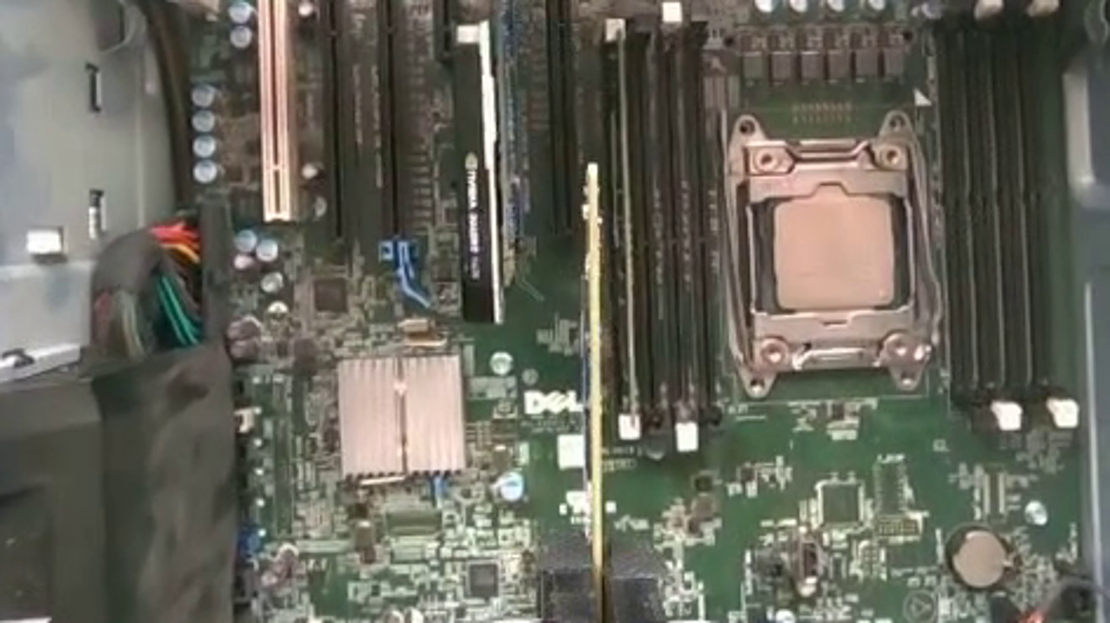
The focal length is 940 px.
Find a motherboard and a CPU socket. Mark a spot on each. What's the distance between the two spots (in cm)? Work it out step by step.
Motherboard: pixel (784, 59), depth ≈ 33.8 cm
CPU socket: pixel (831, 248), depth ≈ 33.6 cm
Difference in the image plane ≈ 7.0 cm
Depth difference = 33.8 − 33.6 = 0.2 cm
Distance = √(difference in the image plane² + depth difference²) = √(7.0² + 0.2²) = 7.0 cm
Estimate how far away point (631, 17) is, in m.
0.34
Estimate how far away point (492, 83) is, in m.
0.27
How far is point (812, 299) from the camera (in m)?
0.34
